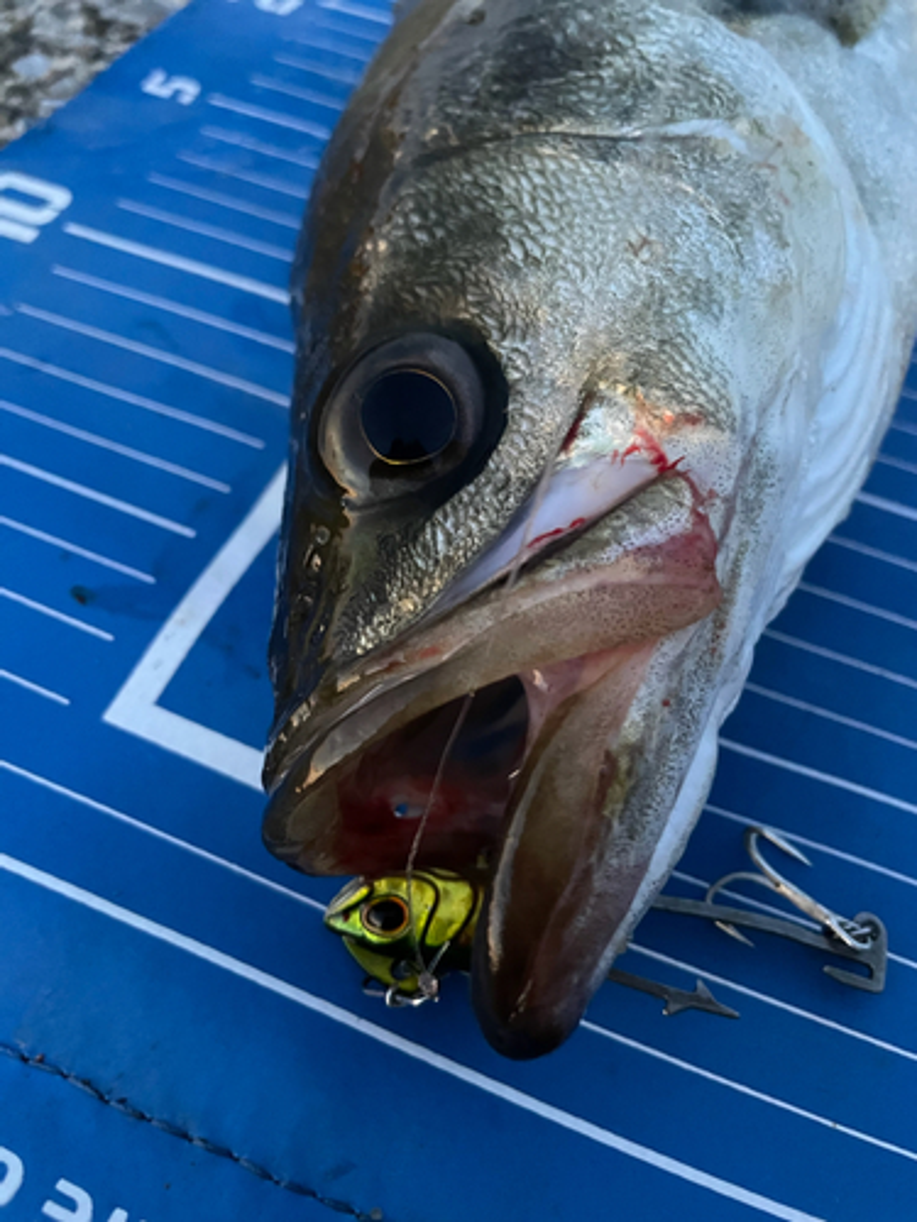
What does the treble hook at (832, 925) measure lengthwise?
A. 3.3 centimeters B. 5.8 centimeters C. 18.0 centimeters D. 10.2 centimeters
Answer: A
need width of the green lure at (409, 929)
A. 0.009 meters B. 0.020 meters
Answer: B
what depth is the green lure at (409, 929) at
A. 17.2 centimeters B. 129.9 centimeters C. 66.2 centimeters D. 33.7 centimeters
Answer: A
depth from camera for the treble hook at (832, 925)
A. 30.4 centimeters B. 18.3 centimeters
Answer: B
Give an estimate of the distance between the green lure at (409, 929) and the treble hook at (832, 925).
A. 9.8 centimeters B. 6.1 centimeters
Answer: B
